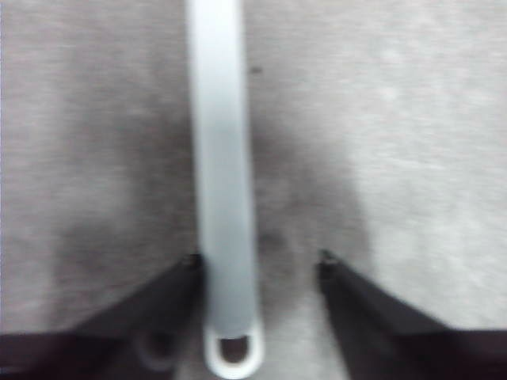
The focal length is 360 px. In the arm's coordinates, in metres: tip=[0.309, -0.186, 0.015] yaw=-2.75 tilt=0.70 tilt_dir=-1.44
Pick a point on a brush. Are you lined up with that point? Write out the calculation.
Brush: at (223, 199)
Where the gripper would land if it went straight down: (255, 265)
Gap right in the image ≈ -0.015 m
Gap up in the image ≈ 0.020 m
Image right, in the arm's axes = (cos(yaw), sin(yaw)) = (cos(-2.75), sin(-2.75)) = (-0.924, -0.382)
Image up, in the arm's axes = (-sin(yaw), cos(yaw)) = (0.382, -0.924)
Move = gap right × image right + gap up × image up = -0.015 × (-0.924, -0.382) + 0.020 × (0.382, -0.924) = (0.022, -0.013) m
Goal = tip + move = (0.309, -0.186) + (0.022, -0.013) = (0.331, -0.199) m
Length of the move = √(0.022² + (-0.013)²) = 0.026 m
Lined up (within 0.02 m)? 0.026 ≥ 0.02, so no
